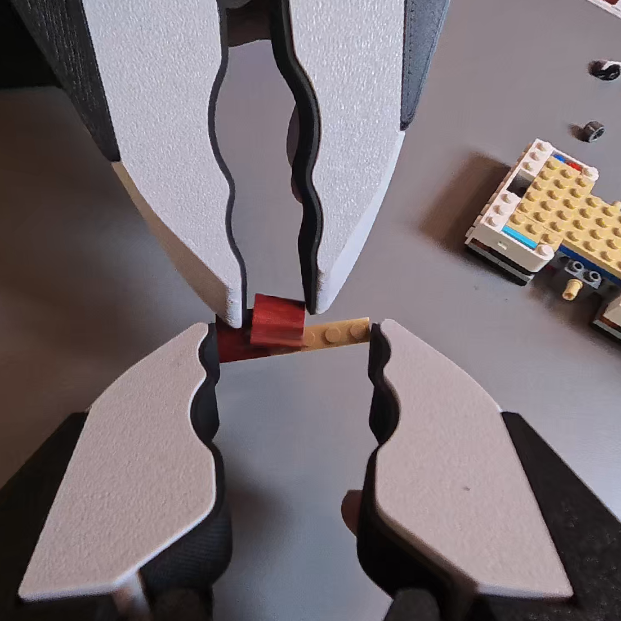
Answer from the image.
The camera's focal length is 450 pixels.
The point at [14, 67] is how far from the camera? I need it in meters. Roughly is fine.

0.23

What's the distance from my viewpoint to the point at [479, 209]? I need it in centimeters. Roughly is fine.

23

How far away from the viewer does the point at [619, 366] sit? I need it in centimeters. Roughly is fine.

20

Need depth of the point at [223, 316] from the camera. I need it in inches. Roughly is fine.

5

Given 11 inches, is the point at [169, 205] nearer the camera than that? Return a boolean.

true

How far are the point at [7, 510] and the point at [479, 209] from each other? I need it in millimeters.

226

